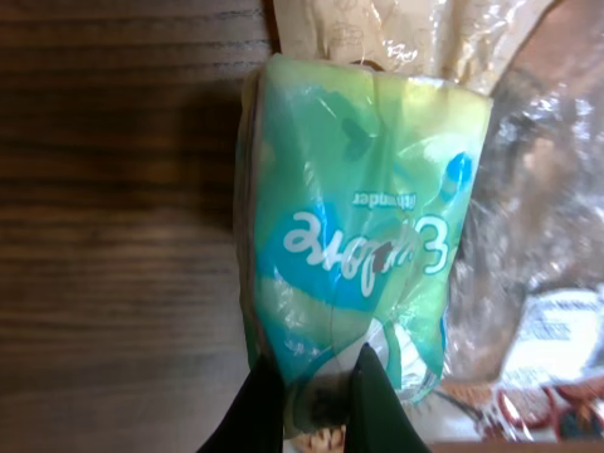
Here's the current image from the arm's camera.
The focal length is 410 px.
Estimate depth: the spot at (108, 43). (Unit: millimeters) Roughly is fine.
It's roughly 104mm from the lens.
So how far away from us is the spot at (318, 137) in this picture (millimeters)? Roughly is fine.
74mm or so.
From where this photo was taken, how far away is the spot at (361, 29) (millimeters)? Roughly is fine.
Maybe 110mm.
